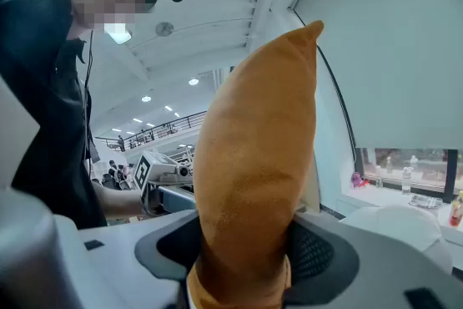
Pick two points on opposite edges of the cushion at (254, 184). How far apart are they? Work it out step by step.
Actual size ~ 8.4 cm
Edge pixels: (193, 174), (301, 192)
Size in the image = sqrt((301 - 193)**2 + (192 - 174)**2) = 109 px
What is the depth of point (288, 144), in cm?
8.4
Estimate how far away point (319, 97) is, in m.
1.08
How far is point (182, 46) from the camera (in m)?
1.54
